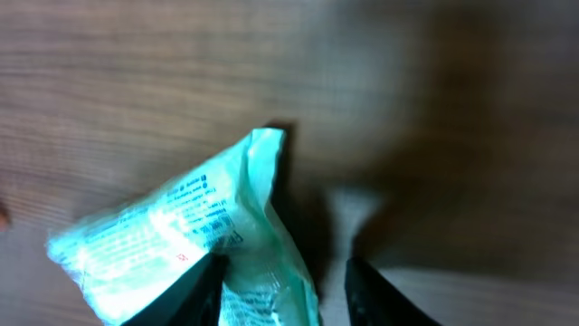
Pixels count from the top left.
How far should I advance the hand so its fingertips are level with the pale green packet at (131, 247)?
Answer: 0.5 inches or so.
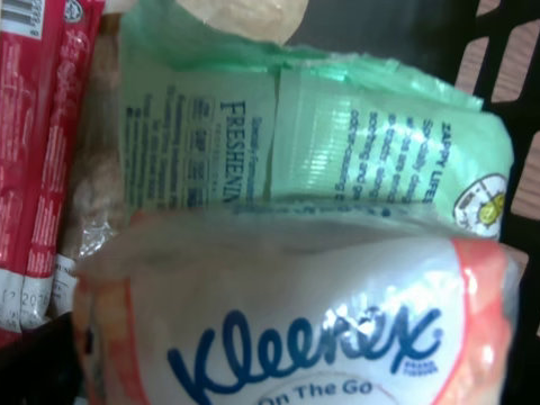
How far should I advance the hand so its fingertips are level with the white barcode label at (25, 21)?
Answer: 2.6 inches or so.
